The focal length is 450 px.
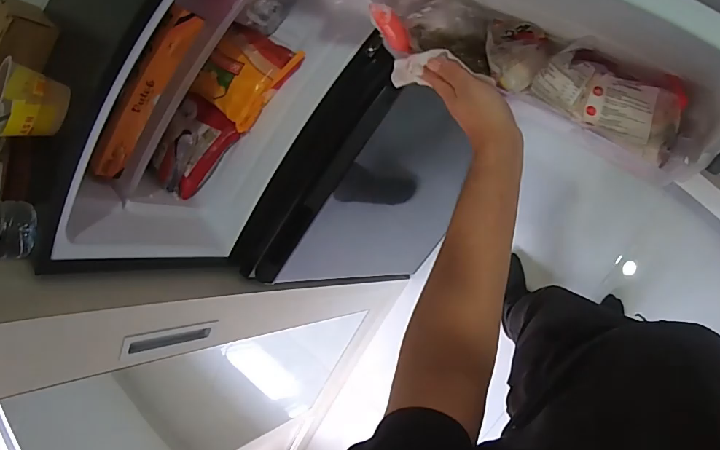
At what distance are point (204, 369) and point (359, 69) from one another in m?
1.677

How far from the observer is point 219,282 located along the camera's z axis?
766 millimetres

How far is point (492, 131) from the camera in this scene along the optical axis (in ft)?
1.401

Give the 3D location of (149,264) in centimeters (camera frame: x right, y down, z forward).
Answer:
(-37.1, 5.1, 71.9)

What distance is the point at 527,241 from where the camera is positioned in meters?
1.322

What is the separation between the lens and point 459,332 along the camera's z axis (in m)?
0.380

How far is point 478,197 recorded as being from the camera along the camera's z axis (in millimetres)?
421

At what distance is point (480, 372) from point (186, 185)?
1.936 feet

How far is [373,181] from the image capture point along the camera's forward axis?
1.395m

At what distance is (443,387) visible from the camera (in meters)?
0.357

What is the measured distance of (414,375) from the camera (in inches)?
14.57

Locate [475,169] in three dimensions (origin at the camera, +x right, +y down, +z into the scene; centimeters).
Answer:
(11.3, -5.7, 43.6)

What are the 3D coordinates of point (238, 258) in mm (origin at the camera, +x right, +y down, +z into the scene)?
(-213, 50, 757)

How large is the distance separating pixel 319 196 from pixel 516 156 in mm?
389

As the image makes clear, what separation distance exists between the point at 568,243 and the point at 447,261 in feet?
3.429

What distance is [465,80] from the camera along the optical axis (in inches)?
17.36
